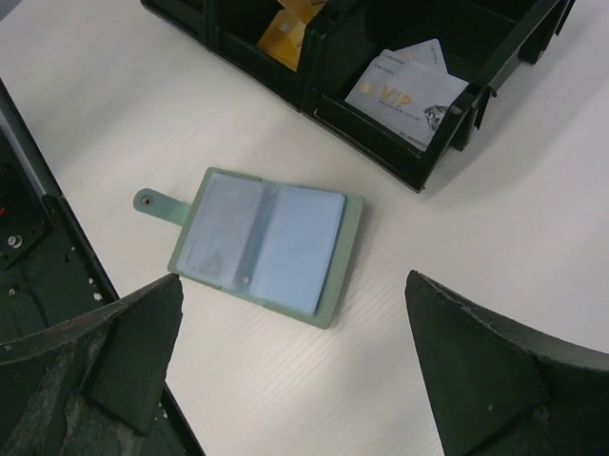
Is it left or right that the pale silvery card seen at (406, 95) needs to move in order to be horizontally centred in the image? Format: JSON Answer: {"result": "left"}
Keeping the pale silvery card where it is, which way must the pale green folding card holder seen at (153, 203) be moved to reach it, right or left? Format: JSON Answer: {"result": "right"}
To get to the pale silvery card, does the pale green folding card holder seen at (153, 203) need to travel up or down in the frame? Format: JSON Answer: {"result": "up"}
i'm wondering: would 3 inches forward take the fingertips past the pale green folding card holder seen at (153, 203)? Format: JSON Answer: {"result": false}
Moving forward 20 inches, would the gripper's fingertips stop short of the pale silvery card? Format: JSON Answer: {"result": false}
